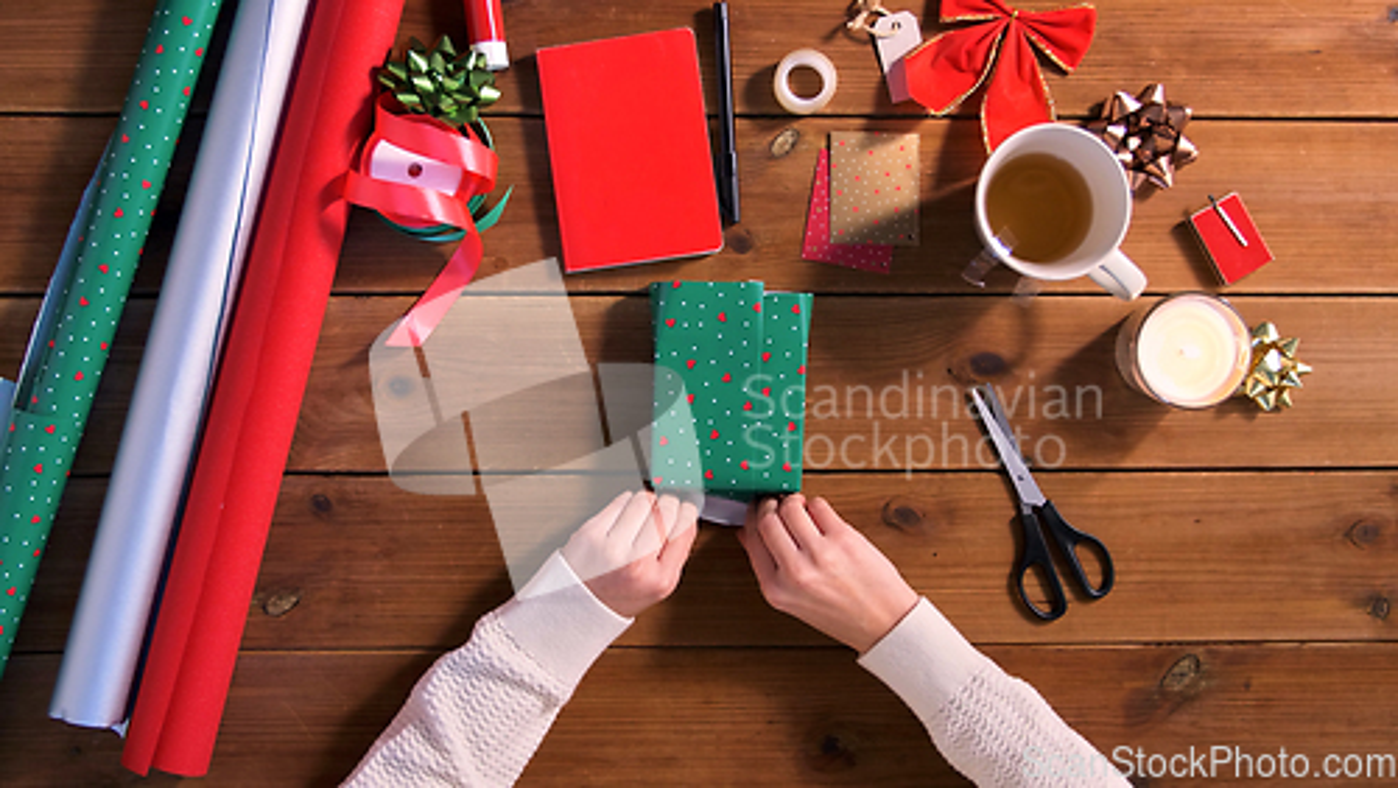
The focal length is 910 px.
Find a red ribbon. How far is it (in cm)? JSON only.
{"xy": [426, 205], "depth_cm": 69.3}
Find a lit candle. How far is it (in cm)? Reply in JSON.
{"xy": [1186, 350], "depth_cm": 74.2}
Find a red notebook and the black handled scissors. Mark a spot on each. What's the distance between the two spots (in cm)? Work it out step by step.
Red notebook: at (630, 149), depth ≈ 76.5 cm
Black handled scissors: at (1041, 518), depth ≈ 78.0 cm
Difference in the image plane ≈ 46.8 cm
Depth difference = 78.0 - 76.5 = 1.5 cm
Straight-line distance = sqrt(difference in the image plane^2 + depth difference^2) = sqrt(46.8^2 + 1.5^2) = 46.8 cm
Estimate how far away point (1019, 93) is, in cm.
76.8
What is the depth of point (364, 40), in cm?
70.8
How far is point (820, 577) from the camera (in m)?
0.721
